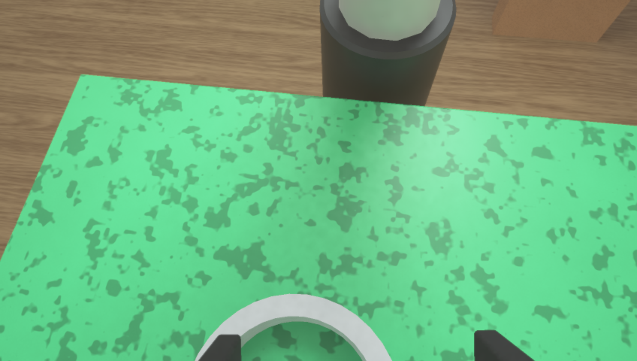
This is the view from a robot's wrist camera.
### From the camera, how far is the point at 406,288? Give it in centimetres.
22.6

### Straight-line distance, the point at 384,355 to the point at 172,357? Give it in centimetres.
10.7

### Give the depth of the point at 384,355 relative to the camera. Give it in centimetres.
19.1

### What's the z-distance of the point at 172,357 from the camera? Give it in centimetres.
21.5

